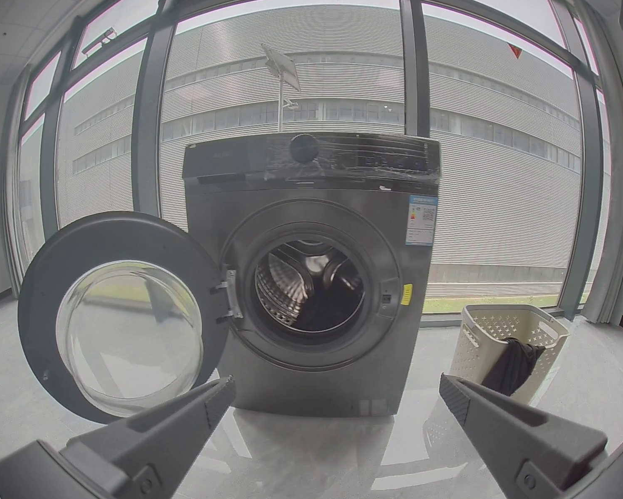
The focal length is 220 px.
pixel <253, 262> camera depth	51 cm
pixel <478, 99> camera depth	87 cm
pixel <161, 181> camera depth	117 cm
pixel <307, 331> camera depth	63 cm
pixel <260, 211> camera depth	48 cm
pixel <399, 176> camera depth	42 cm
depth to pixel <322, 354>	55 cm
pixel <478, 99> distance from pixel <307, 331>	145 cm
